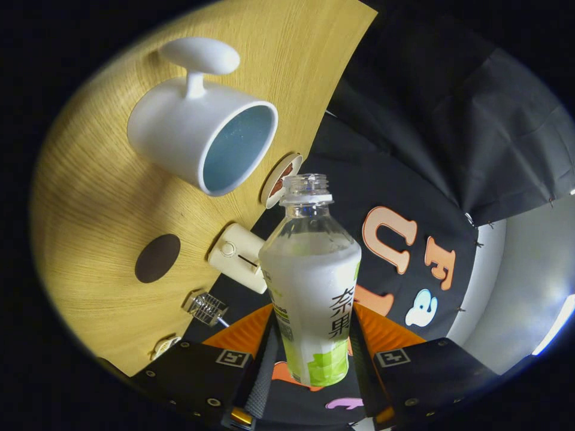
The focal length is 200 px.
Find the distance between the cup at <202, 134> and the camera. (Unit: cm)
7.4 centimeters
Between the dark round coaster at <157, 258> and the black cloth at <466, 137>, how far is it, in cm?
116.9 centimeters
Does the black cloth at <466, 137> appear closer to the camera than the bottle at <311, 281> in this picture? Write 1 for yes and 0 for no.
0
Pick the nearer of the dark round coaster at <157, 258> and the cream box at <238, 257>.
the dark round coaster
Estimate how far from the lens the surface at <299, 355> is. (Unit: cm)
10.6 centimeters
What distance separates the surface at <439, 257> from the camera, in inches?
30.2 inches
